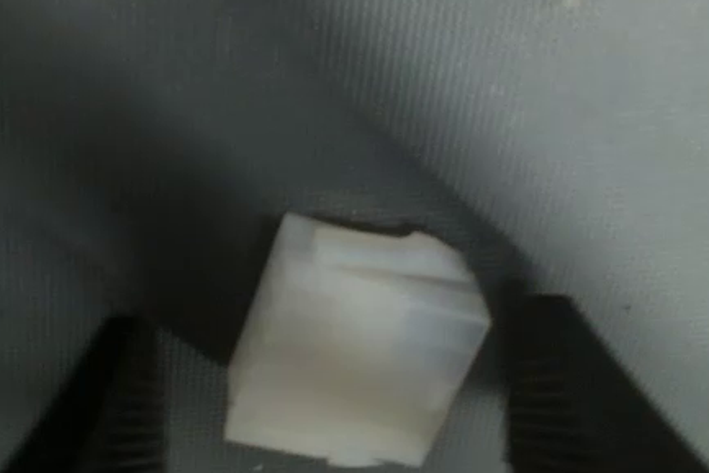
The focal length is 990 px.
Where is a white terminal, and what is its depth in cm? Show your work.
Location: (365, 328)
Edges: (332, 464), (385, 236)
Size in pixels = √((385 - 332)² + (464 - 236)²) = 234 px
Physical size ≈ 2.7 cm
Depth = focal length × physical size / size in pixels = 990 × 2.7 / 234 = 11.4 cm
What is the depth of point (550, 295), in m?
0.12
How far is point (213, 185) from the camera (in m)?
0.11
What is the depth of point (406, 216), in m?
0.11
